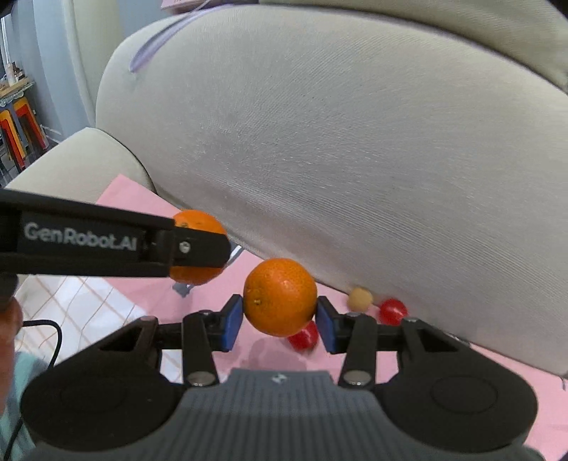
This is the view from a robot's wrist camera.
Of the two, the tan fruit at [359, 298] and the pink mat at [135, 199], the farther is the pink mat.
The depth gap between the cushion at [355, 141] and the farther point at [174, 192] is 0.15 m.
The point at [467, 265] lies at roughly 0.21 m from the camera.
